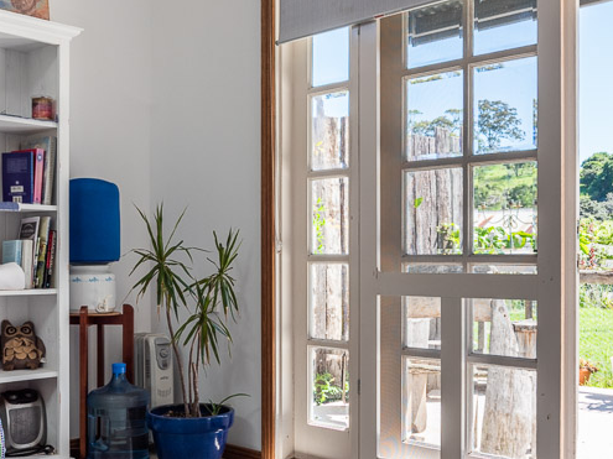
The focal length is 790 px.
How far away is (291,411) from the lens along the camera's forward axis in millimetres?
3623

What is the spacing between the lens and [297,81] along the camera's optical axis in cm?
365

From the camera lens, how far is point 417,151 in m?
3.14

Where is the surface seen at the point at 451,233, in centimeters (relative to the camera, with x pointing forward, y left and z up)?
(302, -55, -1)

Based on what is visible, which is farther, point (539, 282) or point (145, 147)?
point (145, 147)

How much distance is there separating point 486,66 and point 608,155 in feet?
20.3

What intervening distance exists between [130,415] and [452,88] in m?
2.00

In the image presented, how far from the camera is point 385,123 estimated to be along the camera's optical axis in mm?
3231

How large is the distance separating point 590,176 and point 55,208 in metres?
6.88

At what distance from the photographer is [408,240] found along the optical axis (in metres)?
3.16

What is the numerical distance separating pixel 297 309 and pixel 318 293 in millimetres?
145

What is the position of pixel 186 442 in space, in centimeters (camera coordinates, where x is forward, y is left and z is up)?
(332, 51, -90)

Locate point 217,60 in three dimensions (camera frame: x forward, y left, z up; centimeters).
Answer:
(389, 44, 84)

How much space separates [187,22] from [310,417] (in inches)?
82.0

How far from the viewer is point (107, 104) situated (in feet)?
13.3

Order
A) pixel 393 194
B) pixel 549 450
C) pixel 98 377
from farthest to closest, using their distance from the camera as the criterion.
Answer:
pixel 98 377 > pixel 393 194 > pixel 549 450

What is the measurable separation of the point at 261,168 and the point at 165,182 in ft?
2.46

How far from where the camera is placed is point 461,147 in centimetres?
300

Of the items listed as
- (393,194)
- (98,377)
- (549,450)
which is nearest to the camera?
(549,450)

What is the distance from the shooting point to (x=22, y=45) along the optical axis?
11.8ft

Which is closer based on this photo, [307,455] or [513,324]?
[513,324]

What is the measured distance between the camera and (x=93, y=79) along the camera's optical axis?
4001 mm

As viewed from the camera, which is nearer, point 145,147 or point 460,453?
point 460,453
